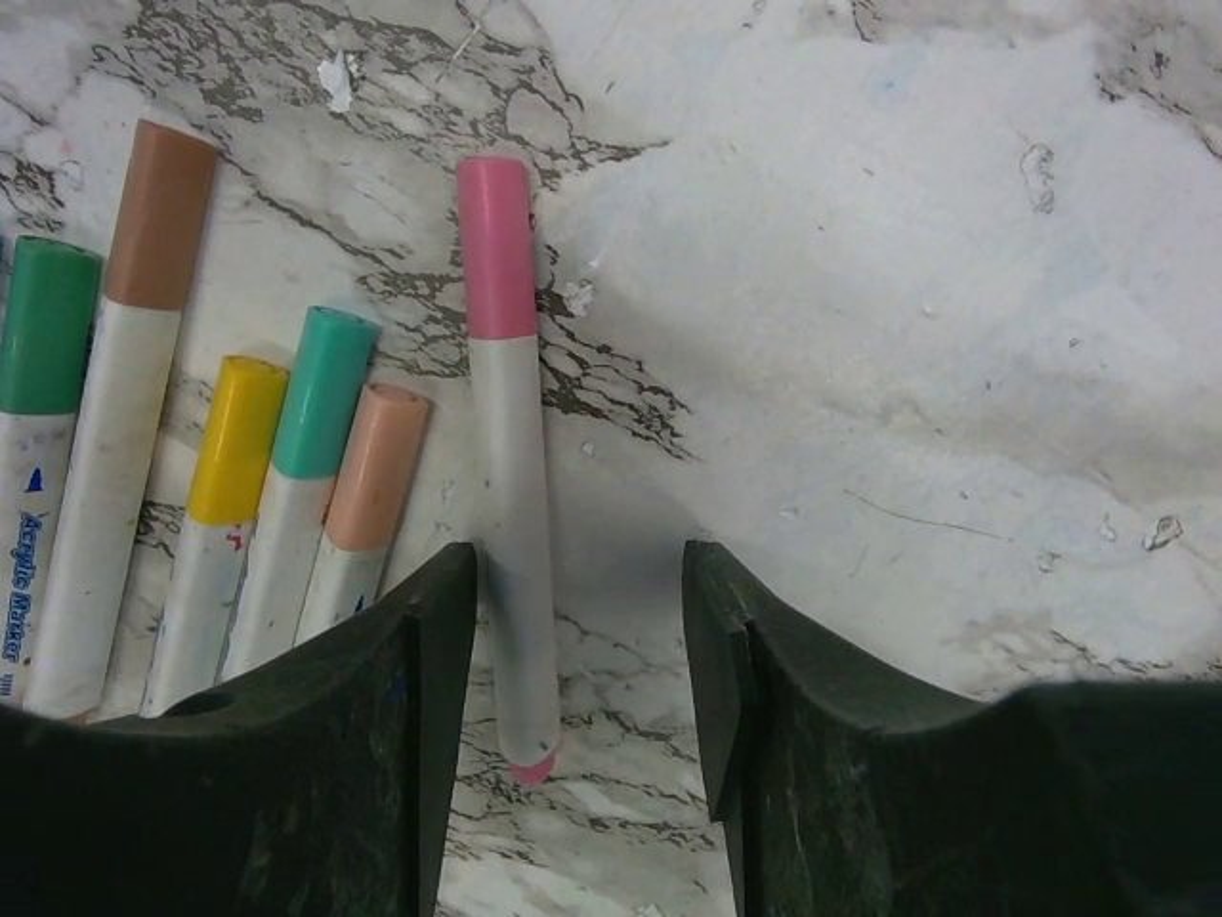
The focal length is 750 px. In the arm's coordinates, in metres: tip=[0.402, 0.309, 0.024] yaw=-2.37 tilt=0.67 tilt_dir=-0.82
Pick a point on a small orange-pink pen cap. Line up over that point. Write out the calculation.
Small orange-pink pen cap: pixel (392, 415)
Going straight down, the gripper lands at: (580, 547)
Gap right in the image: about -0.034 m
Gap up in the image: about 0.029 m
Image right, in the arm's axes = (cos(yaw), sin(yaw)) = (cos(-2.37), sin(-2.37)) = (-0.717, -0.697)
Image up, in the arm's axes = (-sin(yaw), cos(yaw)) = (0.697, -0.717)
Move = gap right * image right + gap up * image up = -0.034 * (-0.717, -0.697) + 0.029 * (0.697, -0.717) = (0.045, 0.003) m
New position = tip + move = (0.402, 0.309) + (0.045, 0.003) = (0.447, 0.312) m
Distance to move = sqrt(0.045^2 + 0.003^2) = 0.045 m
Already lined up (within 0.02 m)? 0.045 >= 0.02, so no
